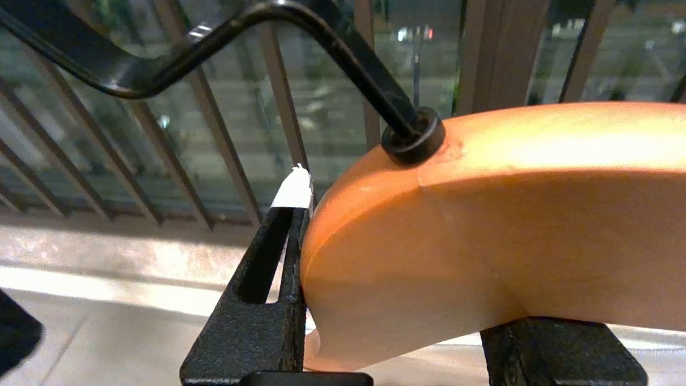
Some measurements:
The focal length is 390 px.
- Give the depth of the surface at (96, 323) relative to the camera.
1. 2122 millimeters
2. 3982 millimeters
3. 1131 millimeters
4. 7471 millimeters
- 3.
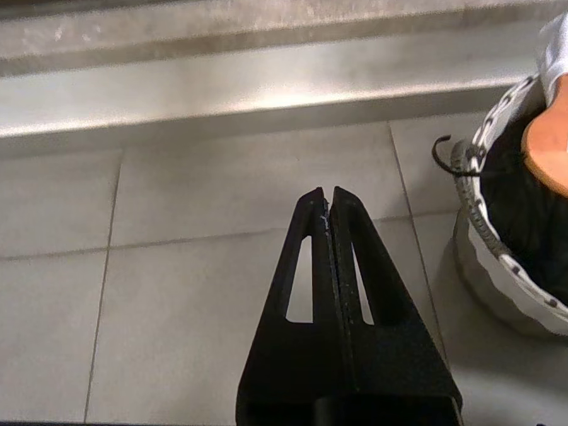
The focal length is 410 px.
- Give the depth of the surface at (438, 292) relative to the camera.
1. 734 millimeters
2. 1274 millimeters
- 1.
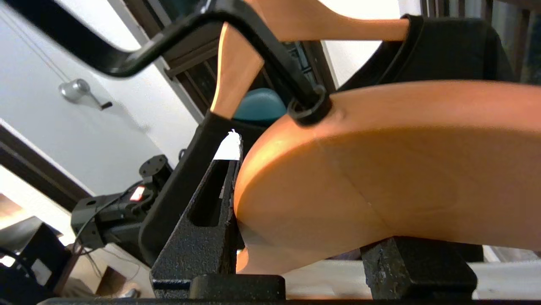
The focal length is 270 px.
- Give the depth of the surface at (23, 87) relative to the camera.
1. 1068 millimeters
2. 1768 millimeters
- 1.
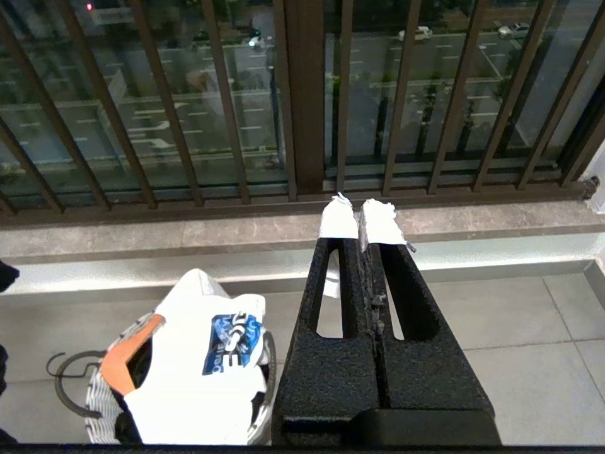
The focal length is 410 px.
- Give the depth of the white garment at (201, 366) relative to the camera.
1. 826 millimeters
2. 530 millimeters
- 1.
